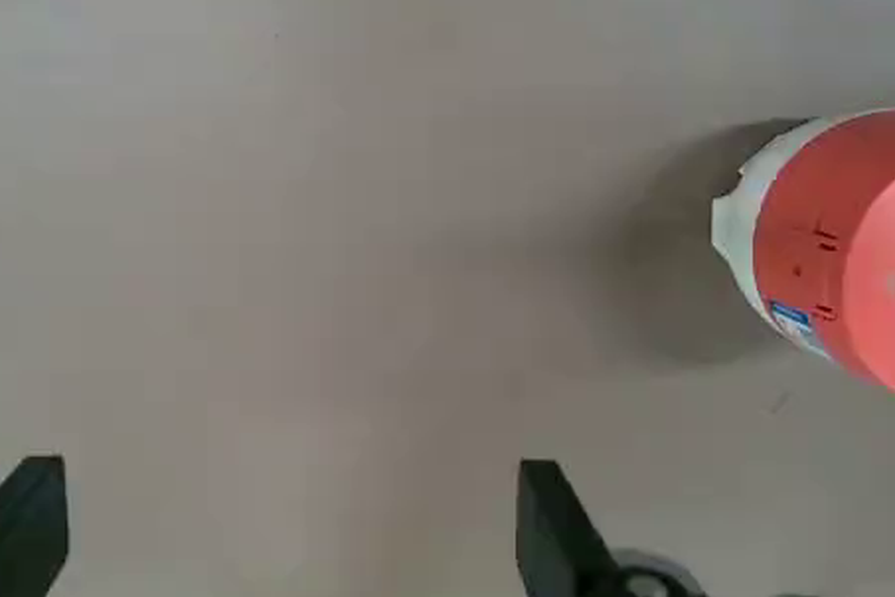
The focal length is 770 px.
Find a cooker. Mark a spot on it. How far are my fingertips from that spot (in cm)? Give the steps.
Where the fingertips would meet: at (296, 471), depth ≈ 15.6 cm
Cooker: at (866, 255), depth ≈ 43.0 cm
Ahead = object depth - fingertip depth = 43.0 - 15.6 = 27.4 cm
Right of the fingertips ≈ 30.8 cm
Down from the fingertips ≈ -3.2 cm
Total distance = √(ahead² + right² + down²) = √(27.4² + 30.8² + (-3.2)²) = 41.3 cm
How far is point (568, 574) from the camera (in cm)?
10.6
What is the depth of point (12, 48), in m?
0.598
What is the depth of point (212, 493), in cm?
67.0
